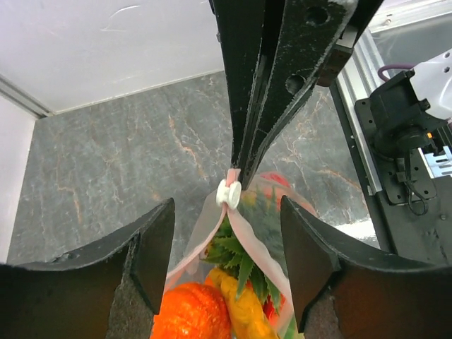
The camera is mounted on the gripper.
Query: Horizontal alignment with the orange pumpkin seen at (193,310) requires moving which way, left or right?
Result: left
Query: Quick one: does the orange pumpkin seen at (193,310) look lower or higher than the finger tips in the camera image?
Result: lower
